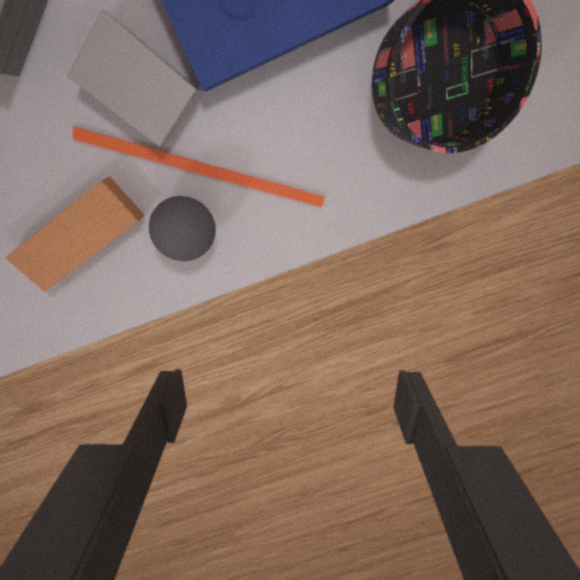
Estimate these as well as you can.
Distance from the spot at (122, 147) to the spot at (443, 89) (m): 0.326 m
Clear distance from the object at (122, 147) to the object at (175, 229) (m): 0.028 m
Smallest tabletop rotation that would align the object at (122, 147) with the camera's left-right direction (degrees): 16°
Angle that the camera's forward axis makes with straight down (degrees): 27°
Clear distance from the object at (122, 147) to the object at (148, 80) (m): 0.008 m
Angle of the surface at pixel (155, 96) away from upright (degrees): 90°
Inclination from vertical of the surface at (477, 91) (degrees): 90°
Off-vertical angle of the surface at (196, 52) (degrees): 90°
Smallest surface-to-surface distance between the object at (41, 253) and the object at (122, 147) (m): 0.027 m
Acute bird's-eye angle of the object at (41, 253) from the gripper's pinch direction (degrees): 34°
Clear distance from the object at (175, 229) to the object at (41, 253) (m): 0.014 m
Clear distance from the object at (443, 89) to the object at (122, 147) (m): 0.093 m
